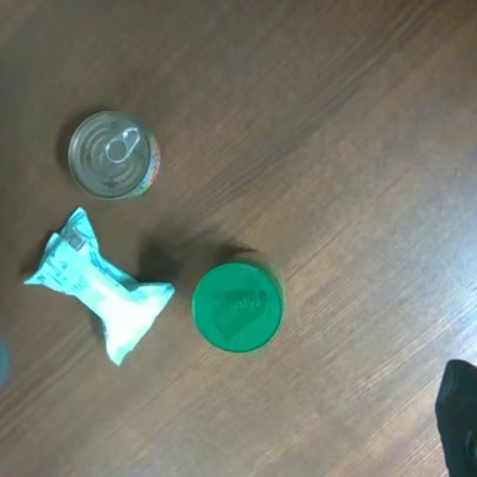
To fit around the green-lidded jar at pixel (239, 291), the fingers should spread 6.9 cm.
The z-distance from the camera to the green-lidded jar at pixel (239, 291) is 34.5 cm.
